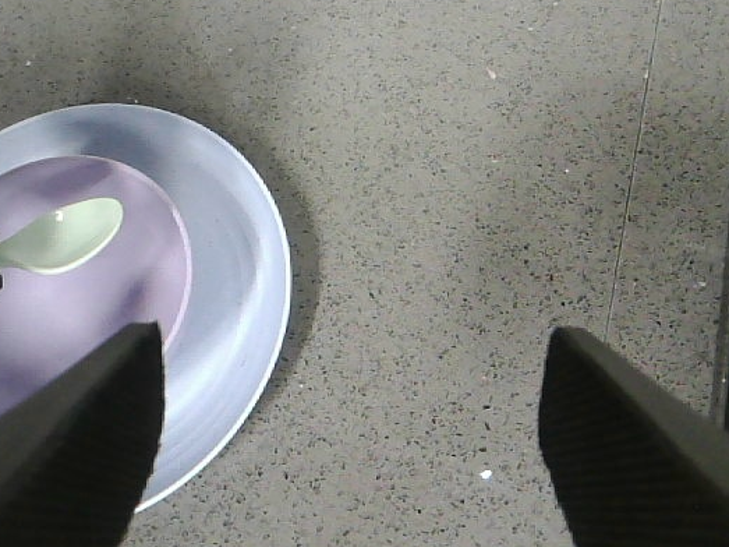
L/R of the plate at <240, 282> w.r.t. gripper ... left
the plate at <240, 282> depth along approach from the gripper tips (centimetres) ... 23
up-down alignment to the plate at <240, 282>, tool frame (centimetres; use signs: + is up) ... -10
